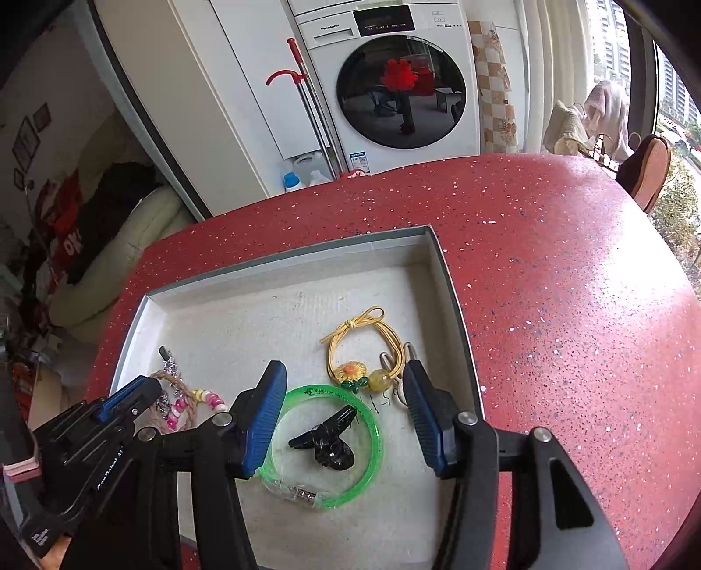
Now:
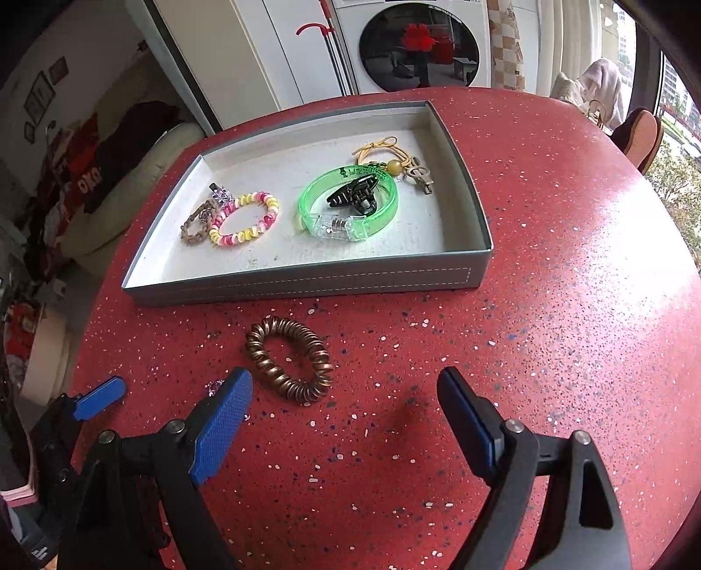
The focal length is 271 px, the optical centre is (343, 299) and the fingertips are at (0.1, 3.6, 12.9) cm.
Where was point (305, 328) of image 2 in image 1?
out of view
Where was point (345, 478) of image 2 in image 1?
out of view
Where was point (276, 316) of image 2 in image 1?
out of view
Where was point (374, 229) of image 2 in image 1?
[350, 499]
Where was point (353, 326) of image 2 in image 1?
out of view
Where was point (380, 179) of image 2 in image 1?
[360, 411]
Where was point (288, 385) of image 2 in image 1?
out of view
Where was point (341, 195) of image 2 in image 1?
[308, 441]
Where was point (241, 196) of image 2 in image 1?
[192, 390]
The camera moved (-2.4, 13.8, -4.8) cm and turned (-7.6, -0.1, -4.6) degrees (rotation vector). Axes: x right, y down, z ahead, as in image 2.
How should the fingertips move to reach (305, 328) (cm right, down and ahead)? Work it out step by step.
Same point in image 1: out of view, so can't triangulate
Depth by eye ~ 15.1 cm
Right of the camera = (x - centre x) * depth / focal length = (305 - 343) * 15.1 / 271 = -2.1 cm
Down from the camera = (y - centre y) * depth / focal length = (328 - 299) * 15.1 / 271 = 1.6 cm
Offset = (right, down, depth) - fingertips = (-2.1, 1.6, 15.1) - (0.1, 3.6, 12.9) = (-2.2, -2.0, 2.2) cm
Would the fingertips close on that exact spot? no
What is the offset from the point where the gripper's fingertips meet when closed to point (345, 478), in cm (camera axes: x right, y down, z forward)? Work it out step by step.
Same point in image 1: out of view, so can't triangulate
Depth by eye ~ 11.8 cm
Right of the camera ~ 0.1 cm
Down from the camera ~ 9.3 cm
Offset = (right, down, depth) - fingertips = (0.1, 9.3, 11.8) - (0.1, 3.6, 12.9) = (0.0, 5.7, -1.1) cm
Would the fingertips close on that exact spot? no
